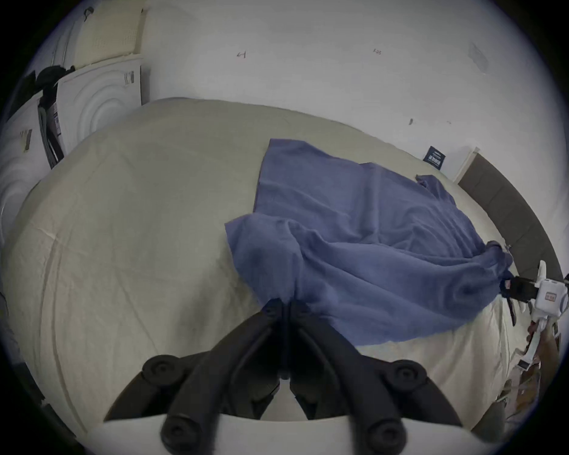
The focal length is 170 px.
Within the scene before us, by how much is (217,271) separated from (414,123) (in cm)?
116.6

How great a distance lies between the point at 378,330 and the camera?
130 mm

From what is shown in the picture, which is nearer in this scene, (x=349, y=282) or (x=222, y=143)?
(x=349, y=282)

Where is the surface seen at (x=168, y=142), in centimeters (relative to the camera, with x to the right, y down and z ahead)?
(-24.5, -17.9, 28.1)

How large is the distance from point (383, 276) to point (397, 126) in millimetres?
995

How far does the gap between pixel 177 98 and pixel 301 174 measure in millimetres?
1015

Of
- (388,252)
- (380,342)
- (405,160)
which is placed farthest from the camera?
(405,160)

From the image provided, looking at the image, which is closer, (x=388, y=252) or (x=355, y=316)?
(x=355, y=316)

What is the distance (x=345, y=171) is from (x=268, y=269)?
0.235 metres

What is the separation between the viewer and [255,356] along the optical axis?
0.062 metres

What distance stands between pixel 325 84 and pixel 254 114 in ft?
1.491

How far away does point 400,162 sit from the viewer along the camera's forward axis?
528 millimetres

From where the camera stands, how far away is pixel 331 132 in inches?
21.54

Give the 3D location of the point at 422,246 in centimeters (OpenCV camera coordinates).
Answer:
(20.5, 2.8, 20.2)

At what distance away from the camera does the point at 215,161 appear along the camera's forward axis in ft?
0.829

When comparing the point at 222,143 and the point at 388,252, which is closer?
the point at 388,252

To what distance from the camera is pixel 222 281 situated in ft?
0.461

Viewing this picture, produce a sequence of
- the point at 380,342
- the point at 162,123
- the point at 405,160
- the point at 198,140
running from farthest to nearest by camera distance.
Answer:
the point at 405,160
the point at 162,123
the point at 198,140
the point at 380,342

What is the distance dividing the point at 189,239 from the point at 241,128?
0.340 meters

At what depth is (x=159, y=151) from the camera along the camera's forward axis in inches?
9.95

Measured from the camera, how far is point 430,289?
0.516 feet

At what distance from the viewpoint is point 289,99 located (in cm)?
72.4

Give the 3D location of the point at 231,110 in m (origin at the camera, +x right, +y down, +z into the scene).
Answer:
(-0.198, -0.437, 0.528)
